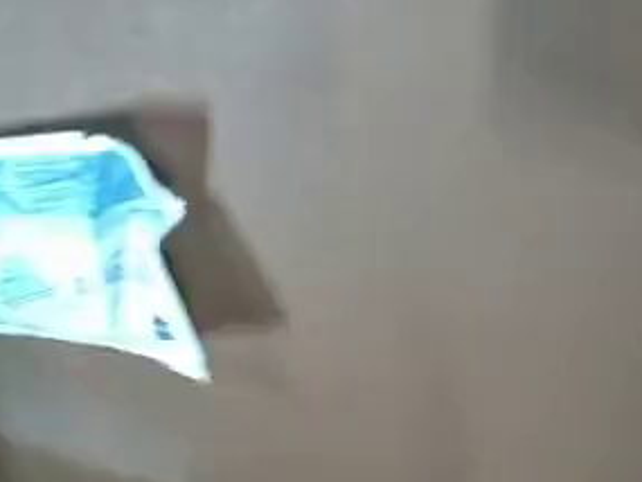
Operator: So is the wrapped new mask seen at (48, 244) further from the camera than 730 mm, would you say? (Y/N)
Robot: N
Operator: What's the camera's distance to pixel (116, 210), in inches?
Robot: 16.6 in
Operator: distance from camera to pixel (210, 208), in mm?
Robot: 427 mm
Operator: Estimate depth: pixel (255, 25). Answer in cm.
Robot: 36.0 cm
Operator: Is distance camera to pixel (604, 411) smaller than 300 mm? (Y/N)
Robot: N
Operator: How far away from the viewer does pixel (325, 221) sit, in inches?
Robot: 15.9 in
